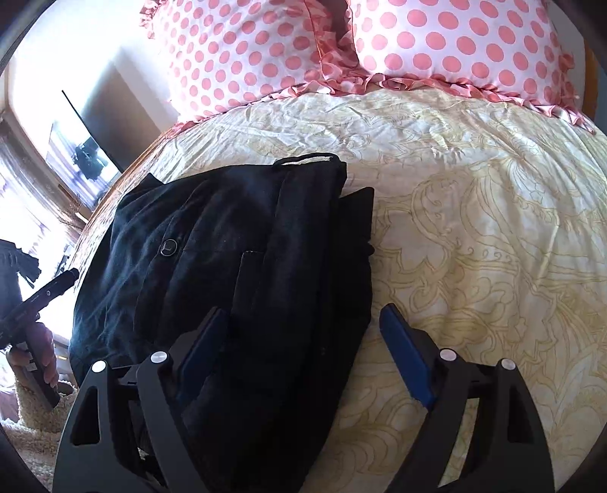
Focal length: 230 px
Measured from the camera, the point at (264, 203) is 0.150 m away.
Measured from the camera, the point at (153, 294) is 0.132 m away.
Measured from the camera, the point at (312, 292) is 0.110 m away.
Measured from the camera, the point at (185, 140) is 0.425 m away.
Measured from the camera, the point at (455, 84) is 0.234 m away.
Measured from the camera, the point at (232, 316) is 0.114 m away.
